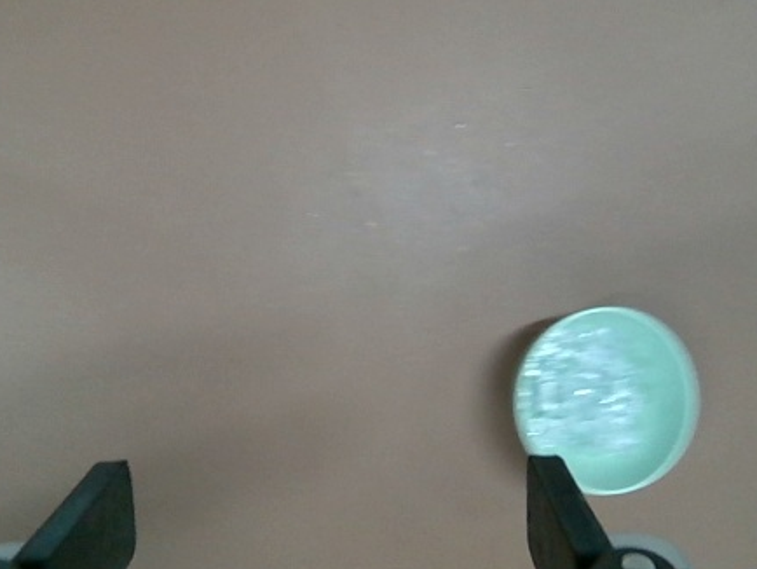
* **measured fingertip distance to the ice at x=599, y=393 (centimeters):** 40.2
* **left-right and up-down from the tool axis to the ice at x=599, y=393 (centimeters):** right: 18.5; down: 11.0
